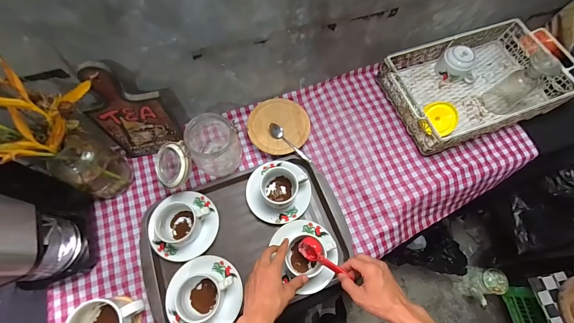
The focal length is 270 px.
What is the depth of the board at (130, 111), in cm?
54.9
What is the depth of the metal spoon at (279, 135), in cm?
64.5
